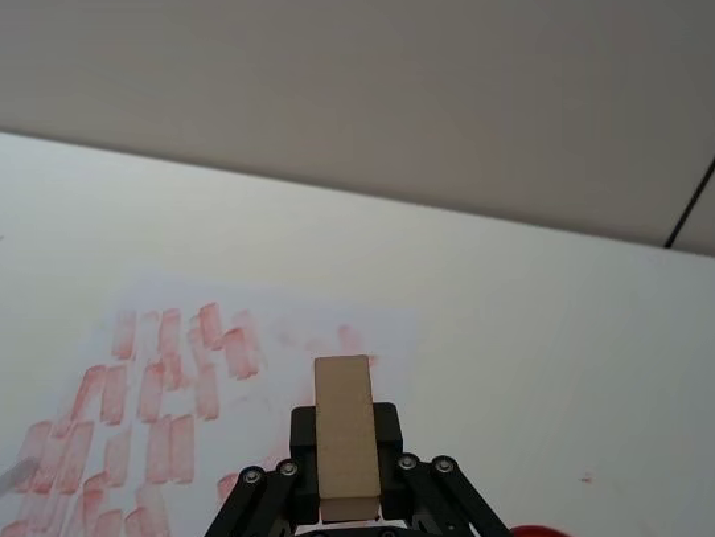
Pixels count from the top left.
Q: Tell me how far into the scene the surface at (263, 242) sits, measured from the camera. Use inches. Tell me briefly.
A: Looking through the camera, the surface at (263, 242) is about 16.2 in away.
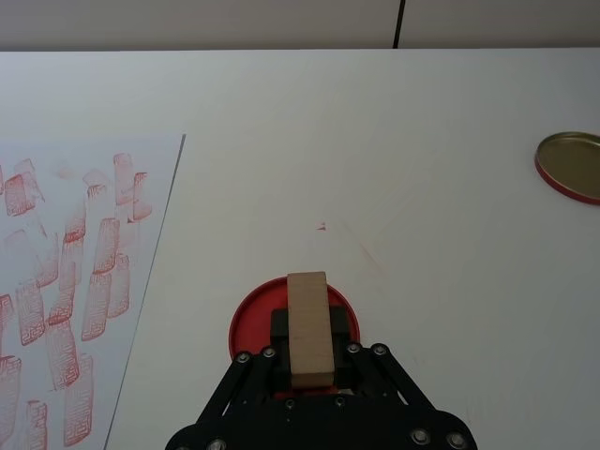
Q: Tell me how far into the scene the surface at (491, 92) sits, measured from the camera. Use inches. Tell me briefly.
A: Looking through the camera, the surface at (491, 92) is about 12.0 in away.
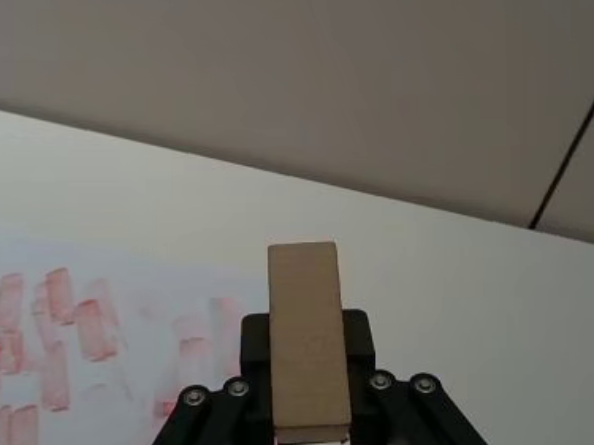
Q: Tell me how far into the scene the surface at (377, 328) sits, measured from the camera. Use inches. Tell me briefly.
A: Looking through the camera, the surface at (377, 328) is about 14.5 in away.
